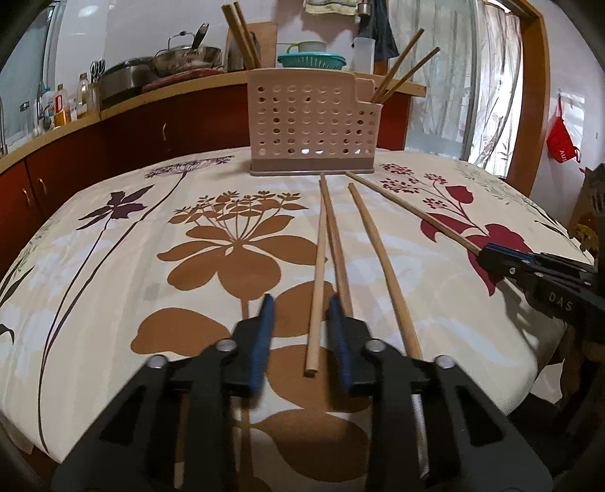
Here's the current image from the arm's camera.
deeper object, the point at (308, 162) vs the point at (456, 85) = The point at (456, 85)
depth at the point at (349, 189) = 271 mm
the point at (308, 162)–the point at (349, 189) distance = 73 mm
nearest to cam (the point at (231, 277)|the point at (389, 72)) = The point at (231, 277)
the point at (134, 264) observed depth = 154 mm
depth at the point at (177, 260) = 161 mm
estimated 3D distance, the point at (456, 85) to the point at (231, 277) = 1735 mm
